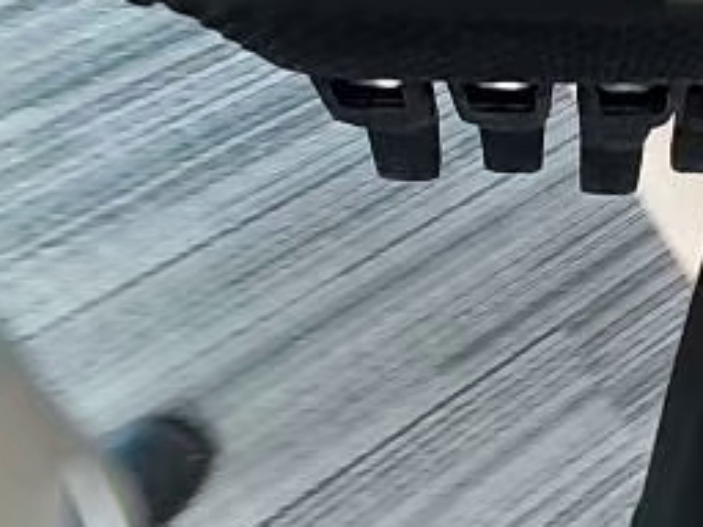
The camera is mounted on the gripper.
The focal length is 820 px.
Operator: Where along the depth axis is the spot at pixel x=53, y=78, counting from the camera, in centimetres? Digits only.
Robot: 63.3
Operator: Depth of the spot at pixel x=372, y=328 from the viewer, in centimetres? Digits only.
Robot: 61.3
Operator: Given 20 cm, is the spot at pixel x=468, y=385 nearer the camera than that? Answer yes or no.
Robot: no
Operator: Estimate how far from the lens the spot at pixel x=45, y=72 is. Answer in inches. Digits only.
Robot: 24.9
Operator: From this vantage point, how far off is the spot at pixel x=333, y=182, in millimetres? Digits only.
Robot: 630
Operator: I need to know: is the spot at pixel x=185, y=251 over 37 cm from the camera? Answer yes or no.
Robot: yes
